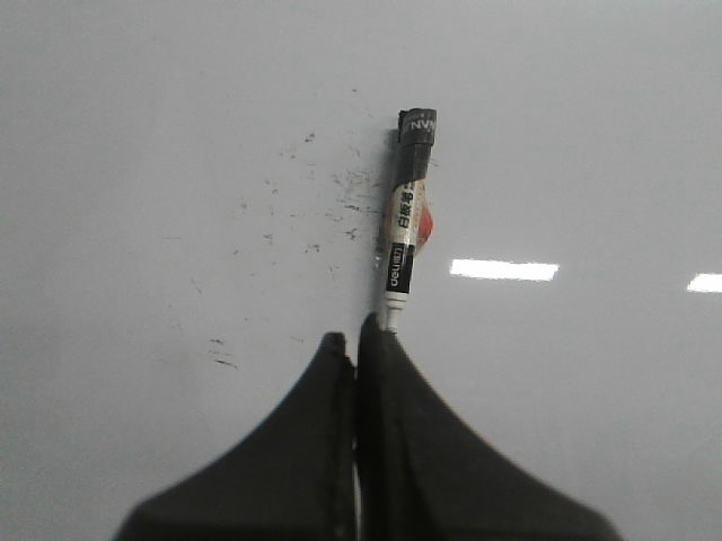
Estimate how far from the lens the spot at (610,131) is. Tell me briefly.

Looking through the camera, the spot at (610,131) is about 35.5cm away.

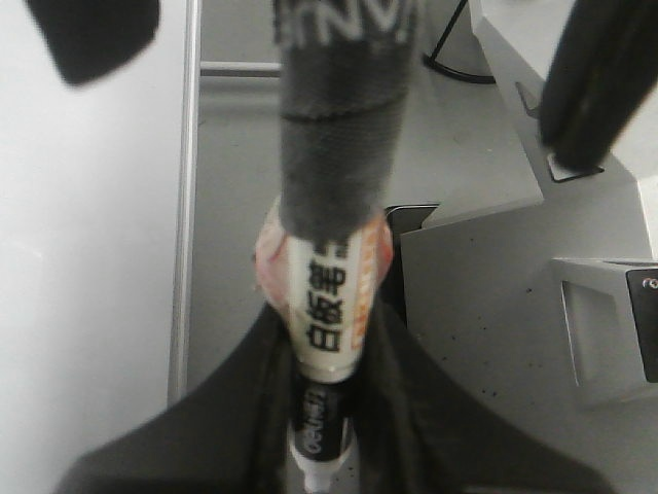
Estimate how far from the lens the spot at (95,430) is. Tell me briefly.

Looking through the camera, the spot at (95,430) is about 32.5cm away.

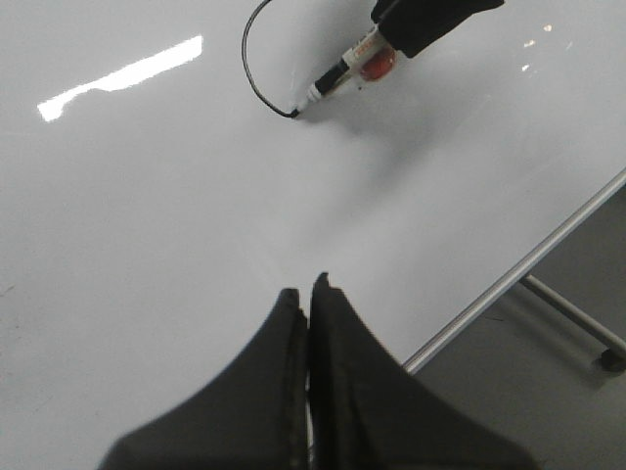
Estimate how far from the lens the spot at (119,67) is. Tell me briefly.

Looking through the camera, the spot at (119,67) is about 30.4cm away.

